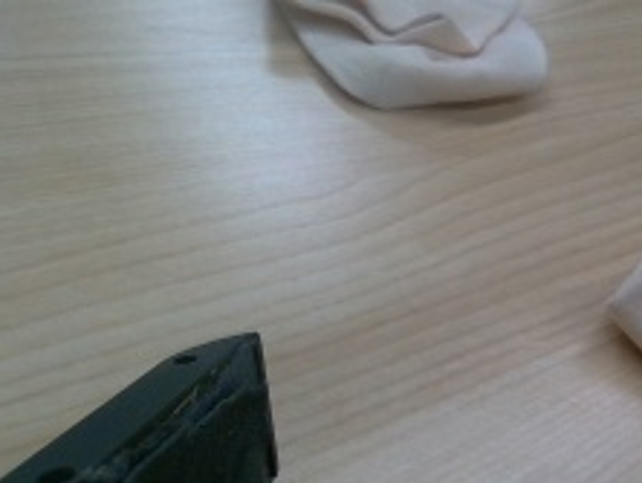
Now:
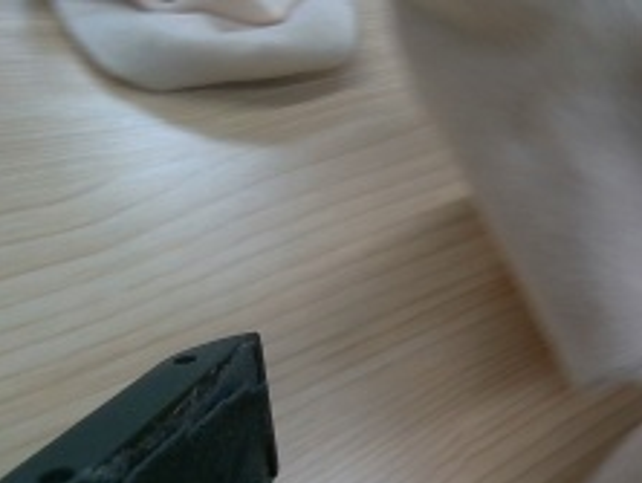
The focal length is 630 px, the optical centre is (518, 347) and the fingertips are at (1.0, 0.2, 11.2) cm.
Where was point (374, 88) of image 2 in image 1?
[559, 111]
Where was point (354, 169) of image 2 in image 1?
[547, 180]
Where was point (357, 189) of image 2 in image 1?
[551, 198]
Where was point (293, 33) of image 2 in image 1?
[500, 62]
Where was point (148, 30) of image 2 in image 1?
[382, 58]
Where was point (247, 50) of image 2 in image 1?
[463, 76]
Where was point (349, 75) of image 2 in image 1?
[541, 99]
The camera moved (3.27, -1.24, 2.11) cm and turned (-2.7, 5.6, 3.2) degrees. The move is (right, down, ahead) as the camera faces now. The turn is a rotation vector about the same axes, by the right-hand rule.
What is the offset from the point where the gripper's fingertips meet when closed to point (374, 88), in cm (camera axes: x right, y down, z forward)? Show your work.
In image 1: (559, 111)
Lens distortion: small
Corrected for the turn = (559, 111) rotated by (2.7, -5.6, -3.2) degrees = (483, 76)
Disparity in x = 483 - 374 = 109 px
Pixels from centre = 483 - 518 = -35 px
Depth = (focal length · move right - pixels from centre · move ahead) / disparity = (630 · 3.27 - (-35) · 2.11) / 109 = (2060.1 - (-73.85)) / 109 = 2133.95 / 109 = 19.6 cm
Right of the camera = (x - centre x) · depth / focal length = (374 - 518) · 19.6 / 630 = -4.5 cm
Down from the camera = (y - centre y) · depth / focal length = (88 - 347) · 19.6 / 630 = -8.1 cm
Offset = (right, down, depth) - fingertips = (-4.5, -8.1, 19.6) - (1.0, 0.2, 11.2) = (-5.5, -8.3, 8.4) cm
Between the fingers? no
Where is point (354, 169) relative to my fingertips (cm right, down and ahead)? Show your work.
In image 1: (547, 180)
Lens distortion: small
Corrected for the turn = (547, 180) rotated by (2.7, -5.6, -3.2) degrees = (475, 148)
Disparity in x = 475 - 354 = 121 px
Pixels from centre = 475 - 518 = -43 px
Depth = (focal length · move right - pixels from centre · move ahead) / disparity = (630 · 3.27 - (-43) · 2.11) / 121 = (2060.1 - (-90.73)) / 121 = 2150.83 / 121 = 17.8 cm
Right of the camera = (x - centre x) · depth / focal length = (354 - 518) · 17.8 / 630 = -4.6 cm
Down from the camera = (y - centre y) · depth / focal length = (169 - 347) · 17.8 / 630 = -5.0 cm
Offset = (right, down, depth) - fingertips = (-4.6, -5.0, 17.8) - (1.0, 0.2, 11.2) = (-5.6, -5.2, 6.6) cm
Between the fingers? no
